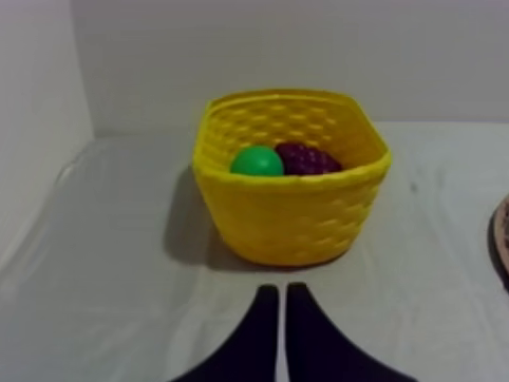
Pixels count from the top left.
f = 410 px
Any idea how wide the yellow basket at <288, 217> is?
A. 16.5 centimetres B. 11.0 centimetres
A.
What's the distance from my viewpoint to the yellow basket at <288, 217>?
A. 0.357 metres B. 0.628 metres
A.
